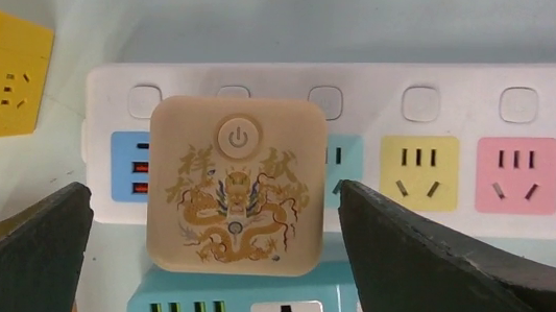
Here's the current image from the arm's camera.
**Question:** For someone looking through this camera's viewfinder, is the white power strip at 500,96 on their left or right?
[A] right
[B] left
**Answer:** [A]

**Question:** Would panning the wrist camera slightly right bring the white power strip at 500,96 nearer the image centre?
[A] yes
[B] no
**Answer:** [A]

